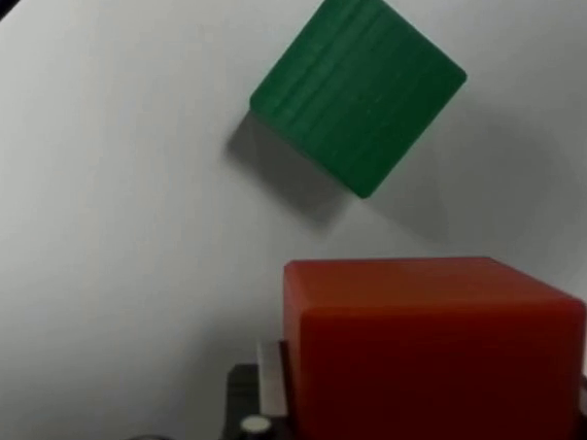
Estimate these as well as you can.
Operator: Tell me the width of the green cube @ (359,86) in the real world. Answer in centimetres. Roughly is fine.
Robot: 5
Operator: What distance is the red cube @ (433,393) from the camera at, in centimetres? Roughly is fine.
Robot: 13
